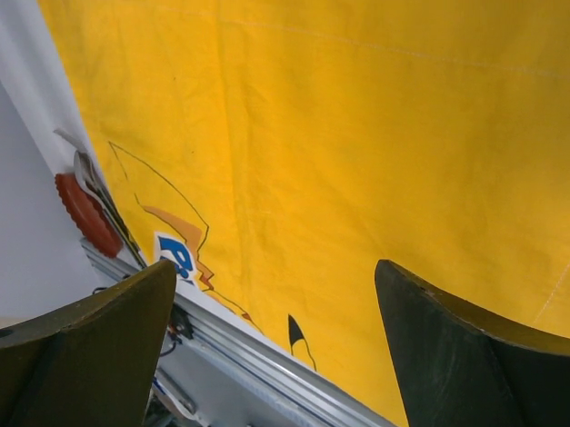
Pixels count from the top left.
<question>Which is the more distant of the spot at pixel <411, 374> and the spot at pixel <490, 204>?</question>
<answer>the spot at pixel <490, 204></answer>
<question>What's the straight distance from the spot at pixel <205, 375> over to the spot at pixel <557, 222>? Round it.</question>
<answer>around 69 centimeters</answer>
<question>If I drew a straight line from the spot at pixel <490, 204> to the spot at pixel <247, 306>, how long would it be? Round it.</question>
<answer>around 31 centimeters</answer>
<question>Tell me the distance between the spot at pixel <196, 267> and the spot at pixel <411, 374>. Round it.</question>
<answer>around 38 centimeters</answer>
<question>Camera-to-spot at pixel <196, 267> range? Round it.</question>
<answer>around 46 centimeters</answer>
